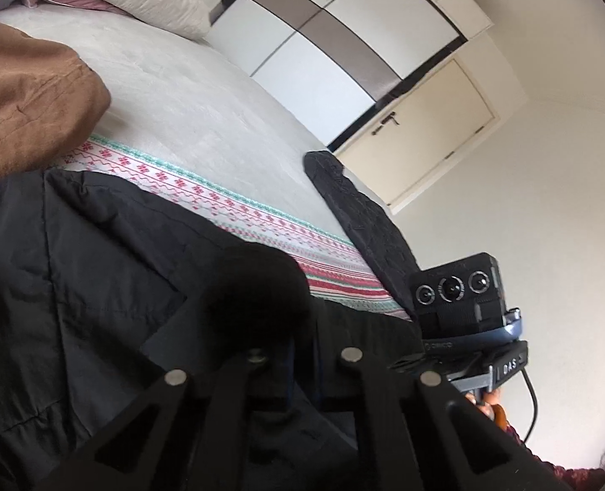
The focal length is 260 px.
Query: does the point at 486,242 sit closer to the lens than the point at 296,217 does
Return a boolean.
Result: false
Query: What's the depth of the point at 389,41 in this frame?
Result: 1.5 m
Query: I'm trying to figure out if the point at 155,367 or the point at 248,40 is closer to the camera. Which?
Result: the point at 155,367
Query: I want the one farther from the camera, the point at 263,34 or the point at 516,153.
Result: the point at 516,153
